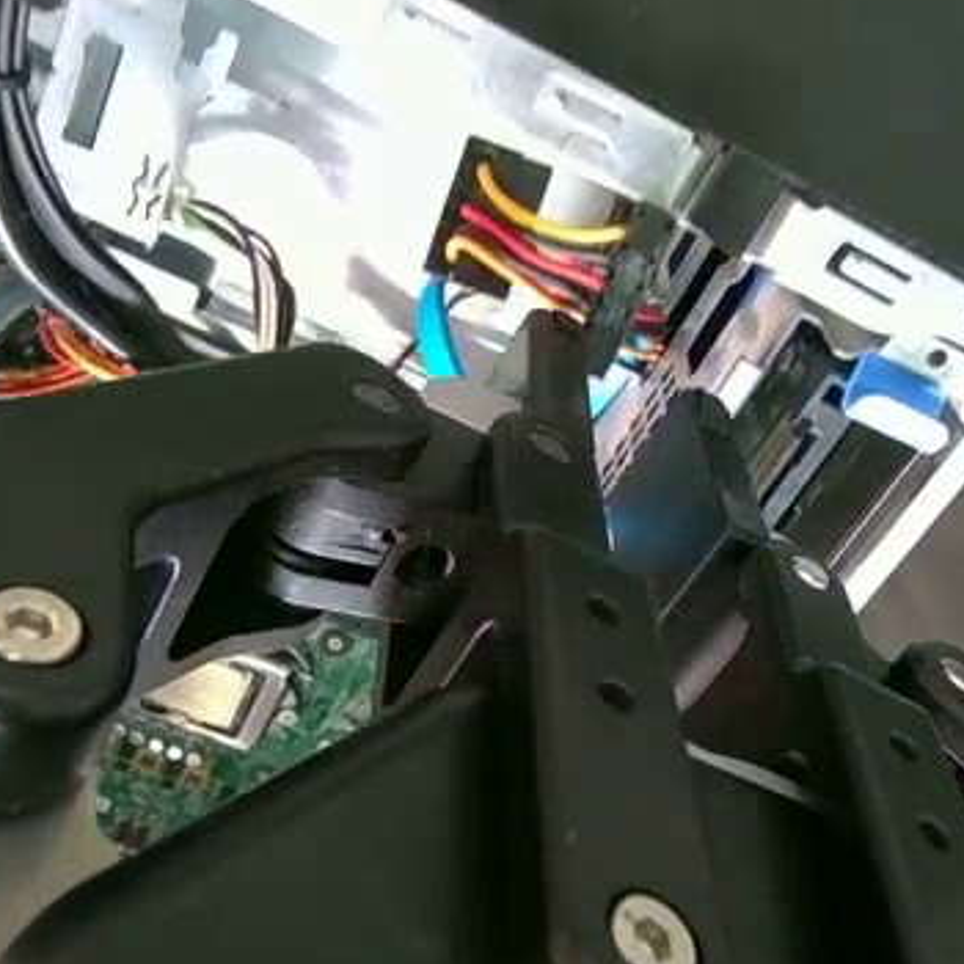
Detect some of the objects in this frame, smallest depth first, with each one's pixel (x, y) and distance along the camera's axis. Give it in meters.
- yellow and red wire: [541, 257], 0.159 m
- blue plastic latch: [882, 395], 0.170 m

